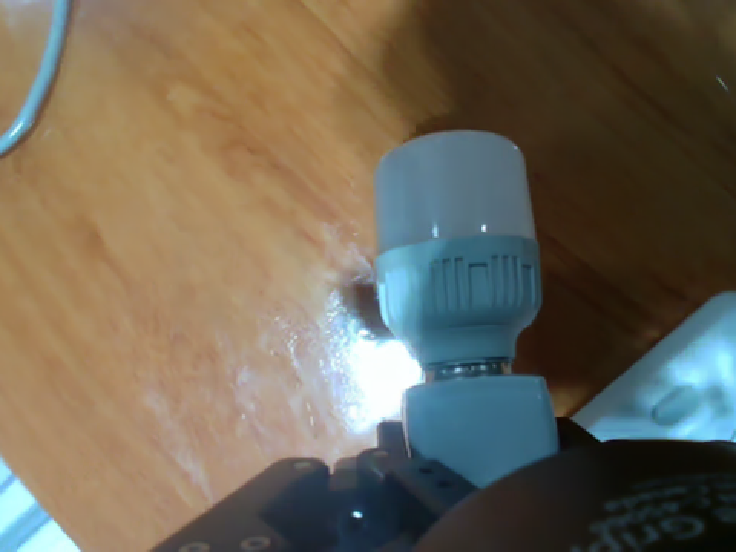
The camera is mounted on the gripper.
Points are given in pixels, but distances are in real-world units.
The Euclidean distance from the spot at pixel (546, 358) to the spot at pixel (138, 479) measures two hundred six millimetres.
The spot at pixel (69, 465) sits three hundred forty-two millimetres from the camera.
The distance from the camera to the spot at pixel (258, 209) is three hundred thirty millimetres.
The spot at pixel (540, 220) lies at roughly three hundred twenty-two millimetres from the camera.
